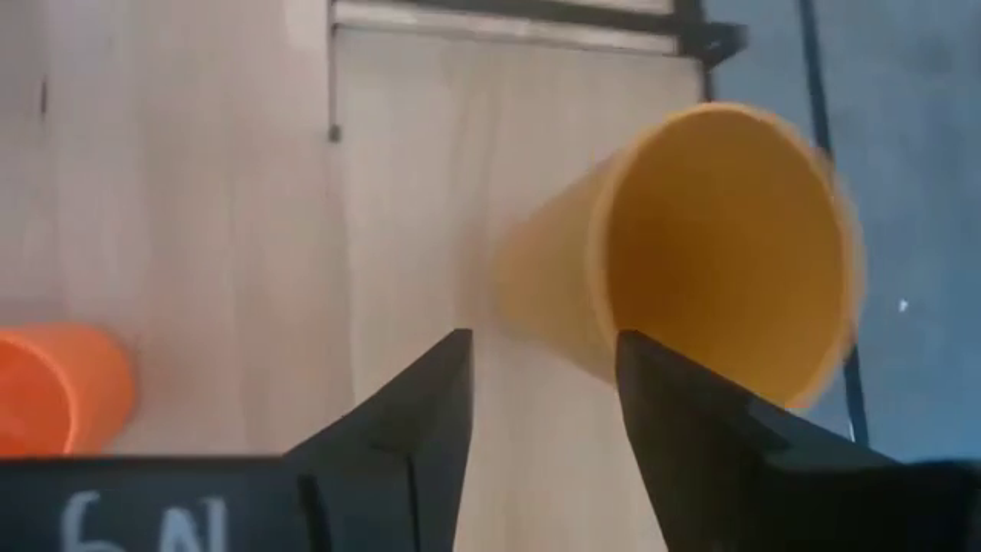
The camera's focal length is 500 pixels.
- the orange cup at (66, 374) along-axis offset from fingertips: 0.11 m
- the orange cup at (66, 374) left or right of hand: Left
